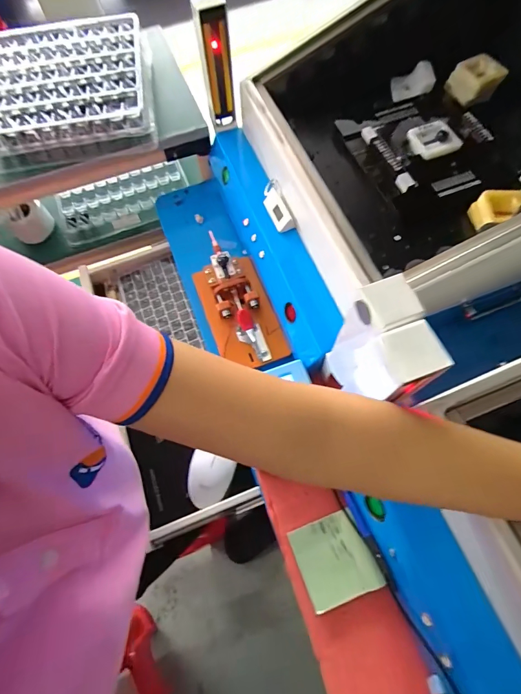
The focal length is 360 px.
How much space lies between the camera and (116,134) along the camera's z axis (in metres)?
0.50

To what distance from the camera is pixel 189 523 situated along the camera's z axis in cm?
45.8

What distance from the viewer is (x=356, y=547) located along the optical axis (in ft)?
1.31

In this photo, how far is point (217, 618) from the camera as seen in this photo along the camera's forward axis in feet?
3.06

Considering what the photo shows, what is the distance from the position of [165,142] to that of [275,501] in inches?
20.76

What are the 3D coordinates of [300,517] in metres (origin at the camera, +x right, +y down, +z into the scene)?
(0.045, 0.190, 0.420)

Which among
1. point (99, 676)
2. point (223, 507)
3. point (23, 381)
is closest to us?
point (23, 381)

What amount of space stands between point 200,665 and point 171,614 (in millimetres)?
128

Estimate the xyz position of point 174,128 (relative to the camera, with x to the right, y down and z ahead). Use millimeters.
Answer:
(-136, -346, 551)

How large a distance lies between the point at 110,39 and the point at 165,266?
0.36m

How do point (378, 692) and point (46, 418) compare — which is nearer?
point (46, 418)

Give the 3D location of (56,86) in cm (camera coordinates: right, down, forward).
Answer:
(-29.5, -37.8, 49.9)

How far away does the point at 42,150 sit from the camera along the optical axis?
49.9cm

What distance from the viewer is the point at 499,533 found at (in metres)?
0.32

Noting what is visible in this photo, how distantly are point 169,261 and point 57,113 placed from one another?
254 mm

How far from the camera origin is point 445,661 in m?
0.33

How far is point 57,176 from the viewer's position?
520 mm

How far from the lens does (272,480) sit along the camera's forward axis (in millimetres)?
437

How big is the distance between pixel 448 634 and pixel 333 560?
0.365 ft

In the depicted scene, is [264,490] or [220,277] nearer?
[264,490]

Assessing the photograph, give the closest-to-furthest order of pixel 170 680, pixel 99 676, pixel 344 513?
pixel 99 676 → pixel 344 513 → pixel 170 680

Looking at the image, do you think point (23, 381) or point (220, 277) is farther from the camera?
point (220, 277)

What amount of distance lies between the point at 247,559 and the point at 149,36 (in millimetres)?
1160
